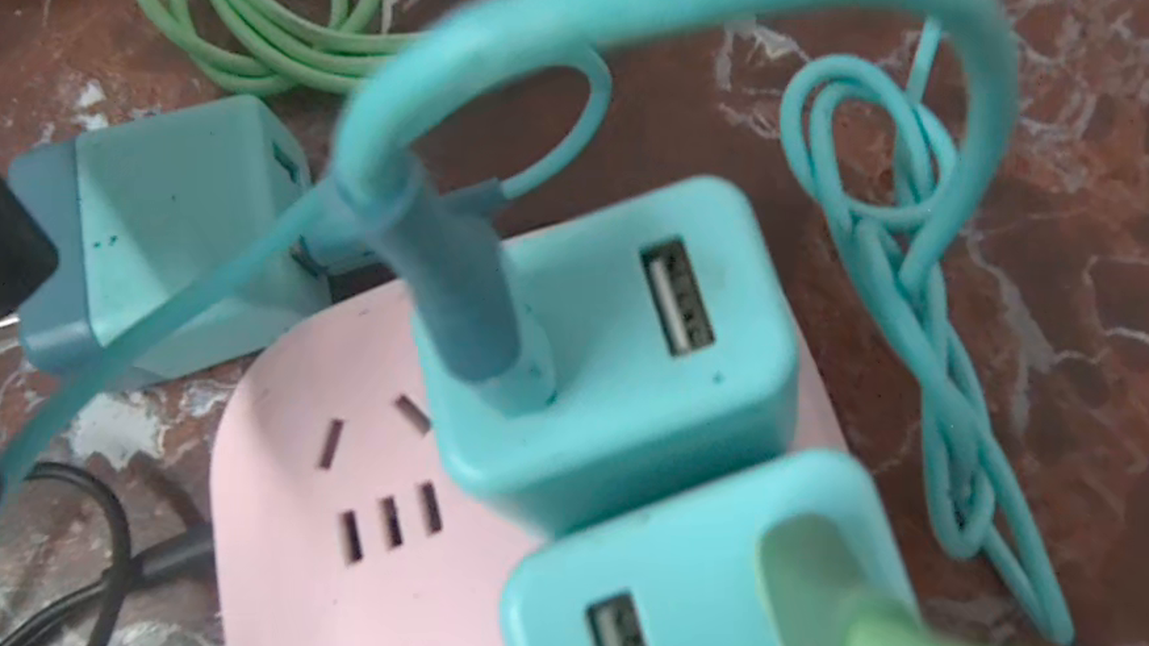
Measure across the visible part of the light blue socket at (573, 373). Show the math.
True span: about 3.9 cm
Edges: (434, 426), (783, 296)
Span in the image = sqrt((783 - 434)^2 + (426 - 296)^2) = 372 px
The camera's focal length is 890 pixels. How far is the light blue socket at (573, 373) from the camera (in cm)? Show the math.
Depth = focal length * true span / span in the image = 890 * 3.9 / 372 = 9.3 cm
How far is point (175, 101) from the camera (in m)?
0.195
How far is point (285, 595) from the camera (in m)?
0.135
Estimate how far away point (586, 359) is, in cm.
9.6
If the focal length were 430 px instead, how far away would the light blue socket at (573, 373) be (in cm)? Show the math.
Depth = focal length * true span / span in the image = 430 * 3.9 / 372 = 4.5 cm
